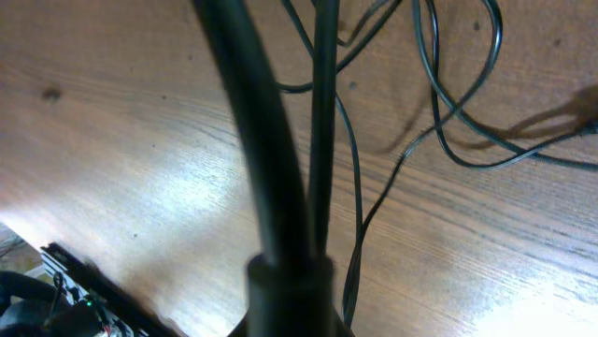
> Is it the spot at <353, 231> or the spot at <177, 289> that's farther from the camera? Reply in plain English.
Comparing the spot at <353, 231> with the spot at <177, 289>, the object at greater depth is the spot at <177, 289>.
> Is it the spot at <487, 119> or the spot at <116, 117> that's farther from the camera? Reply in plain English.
Comparing the spot at <487, 119> with the spot at <116, 117>, the object at greater depth is the spot at <116, 117>.
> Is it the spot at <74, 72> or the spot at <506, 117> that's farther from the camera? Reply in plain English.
Comparing the spot at <74, 72> with the spot at <506, 117>, the object at greater depth is the spot at <74, 72>.
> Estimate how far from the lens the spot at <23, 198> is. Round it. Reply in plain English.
The estimated depth of the spot at <23, 198> from the camera is 61 cm.
